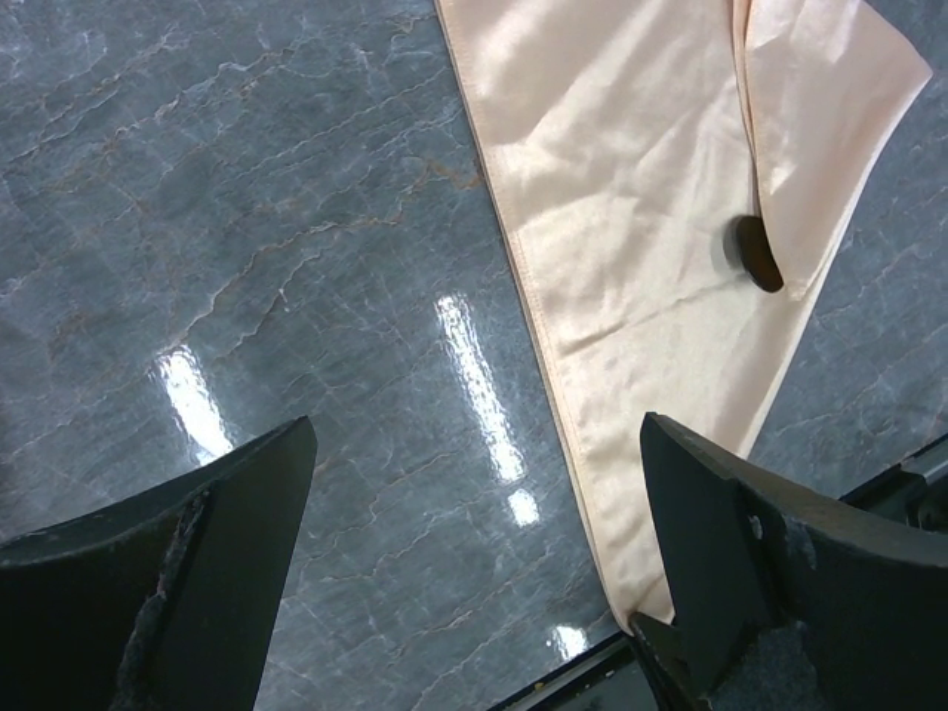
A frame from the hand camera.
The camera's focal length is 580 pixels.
In the pointing direction, the distance still to close between the jaws and the utensil is 0.205 m.
The napkin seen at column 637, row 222 sits 0.242 m from the gripper's fingertips.
With the gripper as reference, the utensil sits to the right.
